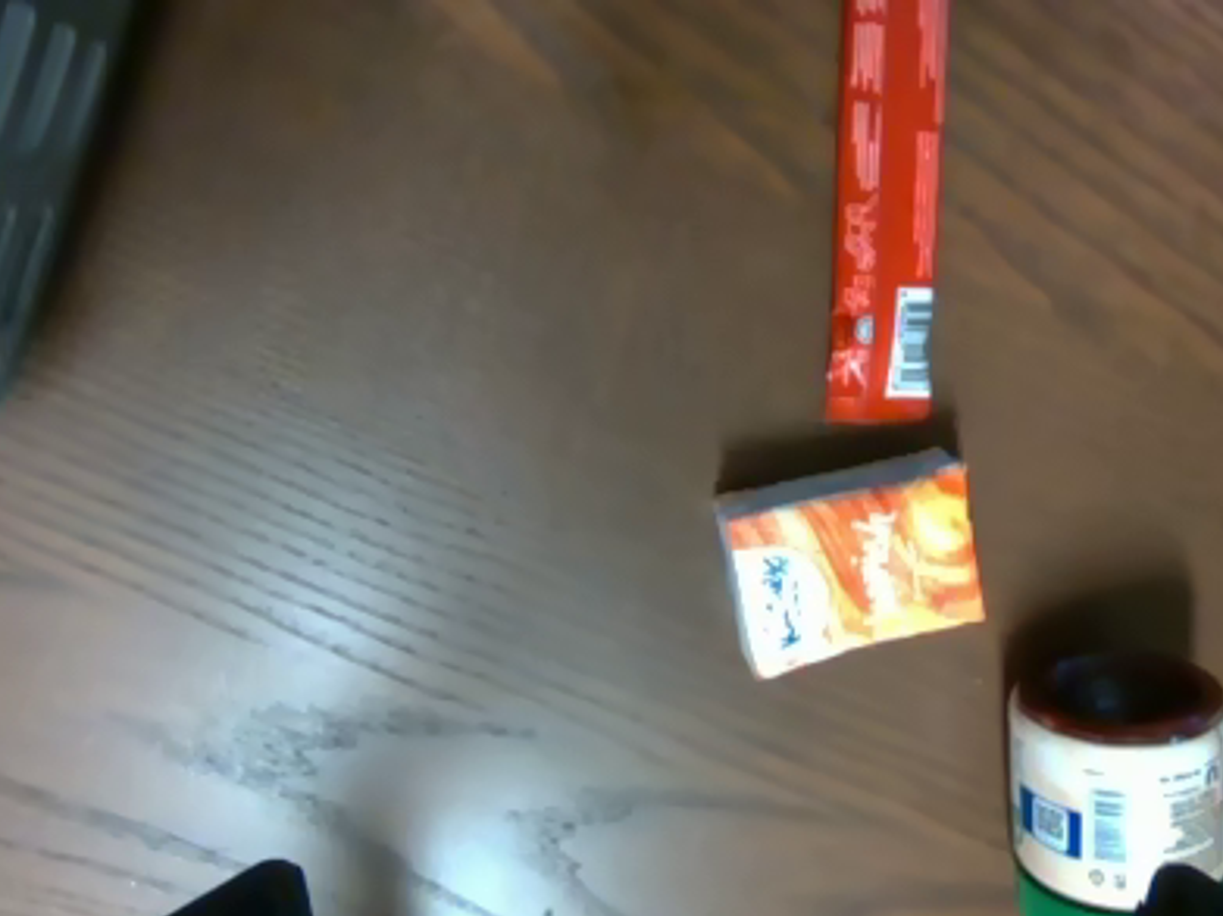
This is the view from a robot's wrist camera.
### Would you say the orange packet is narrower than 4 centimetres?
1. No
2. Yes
1

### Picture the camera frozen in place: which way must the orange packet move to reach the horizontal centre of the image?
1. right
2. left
2

